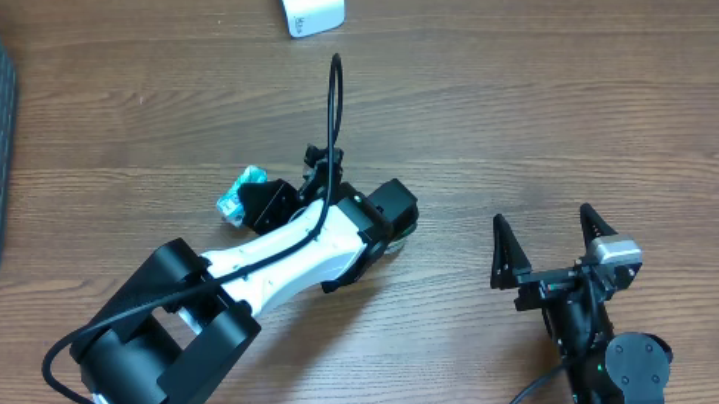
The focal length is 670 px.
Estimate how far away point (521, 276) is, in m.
0.680
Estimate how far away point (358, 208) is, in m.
0.632
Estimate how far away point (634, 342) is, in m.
0.595
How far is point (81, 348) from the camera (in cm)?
47.8
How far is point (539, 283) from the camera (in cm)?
67.8
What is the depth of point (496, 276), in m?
0.727
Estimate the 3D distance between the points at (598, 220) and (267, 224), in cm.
36.1
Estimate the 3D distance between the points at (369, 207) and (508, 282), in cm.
17.1
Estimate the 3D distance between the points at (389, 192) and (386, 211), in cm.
2.3
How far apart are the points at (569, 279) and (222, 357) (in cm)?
39.7
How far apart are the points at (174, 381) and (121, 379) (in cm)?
4.1
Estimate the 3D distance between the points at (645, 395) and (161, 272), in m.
0.423
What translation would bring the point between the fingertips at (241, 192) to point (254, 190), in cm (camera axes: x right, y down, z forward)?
1.9, -0.2, -2.5
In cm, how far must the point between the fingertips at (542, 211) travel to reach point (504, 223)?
5.5
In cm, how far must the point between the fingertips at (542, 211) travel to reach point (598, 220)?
5.8
